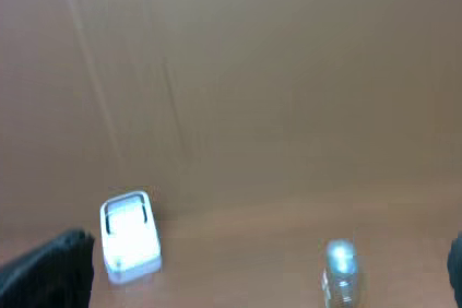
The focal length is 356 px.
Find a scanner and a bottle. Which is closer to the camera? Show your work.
Scanner: pixel (131, 235), depth ≈ 63.4 cm
Bottle: pixel (340, 273), depth ≈ 35.1 cm
Comparison: 35.1 < 63.4
Answer: bottle
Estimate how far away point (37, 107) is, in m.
0.693
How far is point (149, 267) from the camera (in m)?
0.624
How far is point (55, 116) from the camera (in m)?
0.699
